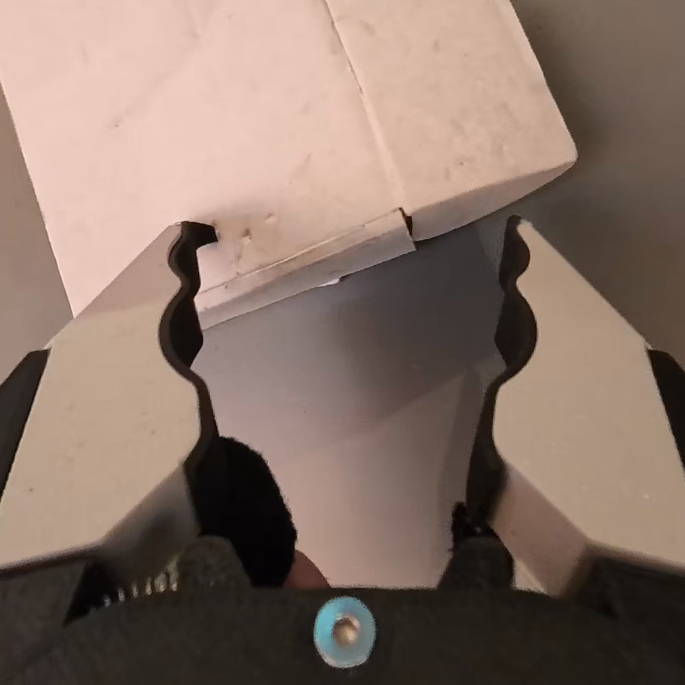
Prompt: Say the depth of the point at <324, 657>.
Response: About 5.3 cm

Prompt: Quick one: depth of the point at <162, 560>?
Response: About 7.4 cm

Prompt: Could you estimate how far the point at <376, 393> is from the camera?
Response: About 19.5 cm

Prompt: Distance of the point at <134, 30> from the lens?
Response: About 14.5 cm

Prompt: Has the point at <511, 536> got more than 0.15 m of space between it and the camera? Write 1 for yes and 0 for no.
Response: 0

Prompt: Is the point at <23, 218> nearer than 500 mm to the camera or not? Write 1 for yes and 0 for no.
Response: 1

